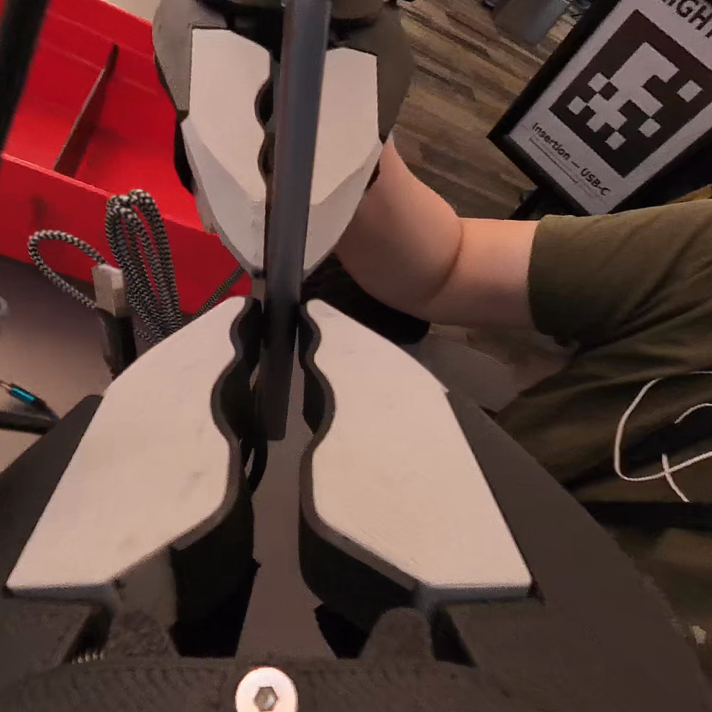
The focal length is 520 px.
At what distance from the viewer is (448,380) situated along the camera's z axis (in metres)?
0.71

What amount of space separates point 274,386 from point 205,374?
0.04 m

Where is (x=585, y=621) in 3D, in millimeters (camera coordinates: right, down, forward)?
(26, 31, 66)

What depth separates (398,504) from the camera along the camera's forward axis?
0.250 feet

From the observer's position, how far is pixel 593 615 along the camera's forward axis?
6.6 cm

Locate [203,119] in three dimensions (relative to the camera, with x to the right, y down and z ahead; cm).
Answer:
(-4.9, -7.4, 15.4)

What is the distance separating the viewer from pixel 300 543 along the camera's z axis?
0.08 m

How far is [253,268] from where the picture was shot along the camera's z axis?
14.7 centimetres

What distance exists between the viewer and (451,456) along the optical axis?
0.279 feet

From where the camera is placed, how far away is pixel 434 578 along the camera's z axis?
6.7 centimetres

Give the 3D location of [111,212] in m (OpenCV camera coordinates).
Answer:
(-0.072, -0.042, 0.141)

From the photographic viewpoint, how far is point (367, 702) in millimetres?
51

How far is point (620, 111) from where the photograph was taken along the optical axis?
0.77m
